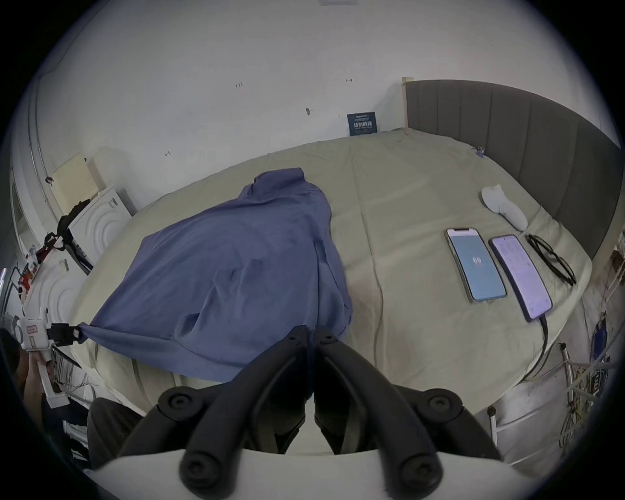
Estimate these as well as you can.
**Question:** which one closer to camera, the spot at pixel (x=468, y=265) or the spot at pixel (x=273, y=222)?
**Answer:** The spot at pixel (x=468, y=265).

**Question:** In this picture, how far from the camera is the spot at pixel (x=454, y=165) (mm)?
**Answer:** 391 mm.

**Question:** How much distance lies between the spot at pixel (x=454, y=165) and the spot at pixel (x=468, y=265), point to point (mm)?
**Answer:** 368 mm.

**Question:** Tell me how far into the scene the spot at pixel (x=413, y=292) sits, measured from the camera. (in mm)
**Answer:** 210 mm.

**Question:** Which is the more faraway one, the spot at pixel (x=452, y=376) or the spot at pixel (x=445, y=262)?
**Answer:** The spot at pixel (x=445, y=262).

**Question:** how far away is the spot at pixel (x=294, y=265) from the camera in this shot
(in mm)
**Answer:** 243 mm.

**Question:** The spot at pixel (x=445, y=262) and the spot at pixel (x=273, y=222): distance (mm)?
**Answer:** 282 mm.

